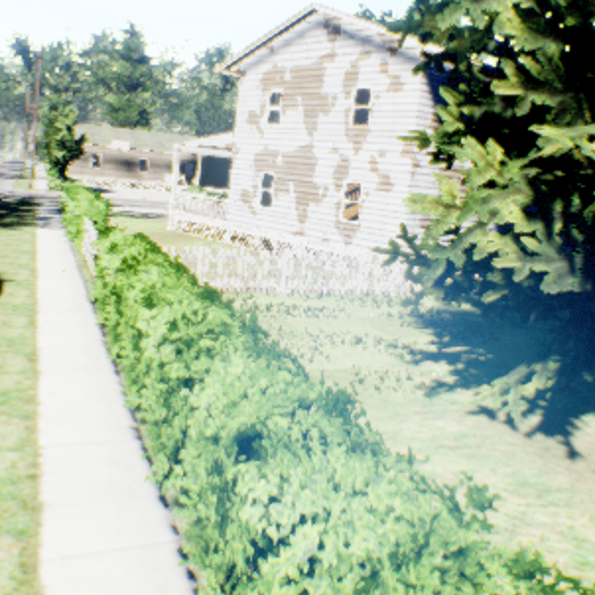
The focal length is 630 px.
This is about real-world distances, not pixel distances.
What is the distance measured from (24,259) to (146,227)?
13.4 m

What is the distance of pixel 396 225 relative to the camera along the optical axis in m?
21.7

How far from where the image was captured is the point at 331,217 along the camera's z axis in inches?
944

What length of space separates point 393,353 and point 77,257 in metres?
12.2

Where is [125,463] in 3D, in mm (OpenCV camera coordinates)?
(-1937, 1820, 7457)

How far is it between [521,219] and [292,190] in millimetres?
17883

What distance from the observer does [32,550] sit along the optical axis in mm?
5786

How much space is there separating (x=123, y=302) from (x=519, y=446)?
6338 millimetres

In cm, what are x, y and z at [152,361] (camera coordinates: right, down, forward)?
(-183, 76, 820)

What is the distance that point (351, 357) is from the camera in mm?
12826

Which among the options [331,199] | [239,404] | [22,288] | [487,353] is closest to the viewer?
[239,404]

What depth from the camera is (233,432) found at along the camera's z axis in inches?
189

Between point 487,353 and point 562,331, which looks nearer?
point 562,331

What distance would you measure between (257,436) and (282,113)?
22.6 meters

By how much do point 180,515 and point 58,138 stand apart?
5192cm

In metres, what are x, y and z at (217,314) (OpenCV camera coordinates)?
(-0.94, 0.15, 7.61)

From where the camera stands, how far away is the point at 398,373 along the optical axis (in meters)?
12.0

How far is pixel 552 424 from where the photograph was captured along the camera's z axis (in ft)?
33.5

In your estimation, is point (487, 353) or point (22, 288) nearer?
point (487, 353)

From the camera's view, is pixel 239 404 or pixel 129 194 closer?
pixel 239 404

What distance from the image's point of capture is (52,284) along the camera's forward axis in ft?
53.8

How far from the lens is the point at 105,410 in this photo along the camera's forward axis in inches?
349

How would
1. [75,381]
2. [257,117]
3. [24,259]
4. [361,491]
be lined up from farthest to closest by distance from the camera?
[257,117]
[24,259]
[75,381]
[361,491]
